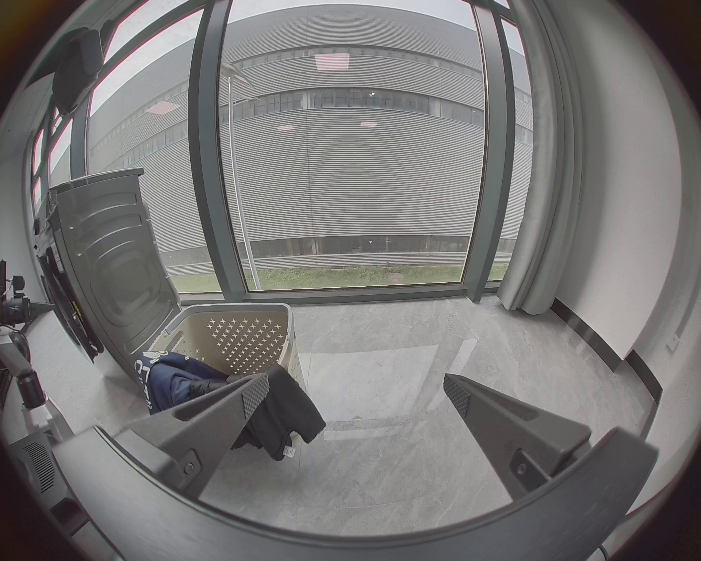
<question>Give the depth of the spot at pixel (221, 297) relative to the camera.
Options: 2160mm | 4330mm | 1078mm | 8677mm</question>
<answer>1078mm</answer>
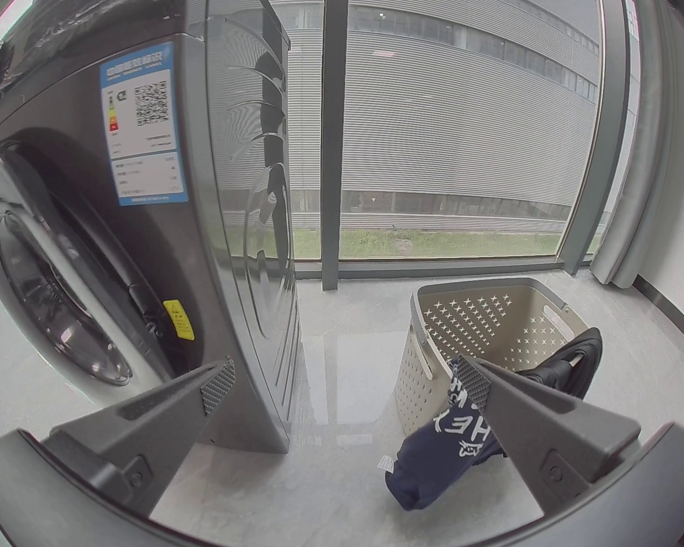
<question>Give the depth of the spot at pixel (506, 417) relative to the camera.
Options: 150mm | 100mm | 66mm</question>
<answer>66mm</answer>
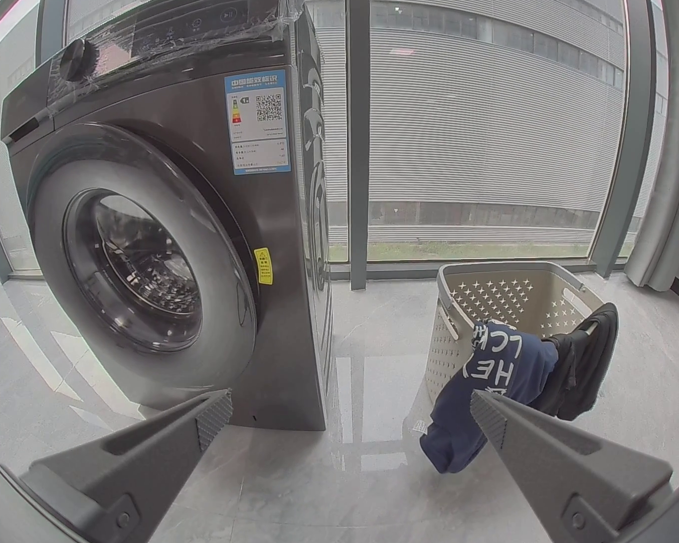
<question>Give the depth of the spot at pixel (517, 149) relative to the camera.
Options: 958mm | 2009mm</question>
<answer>958mm</answer>
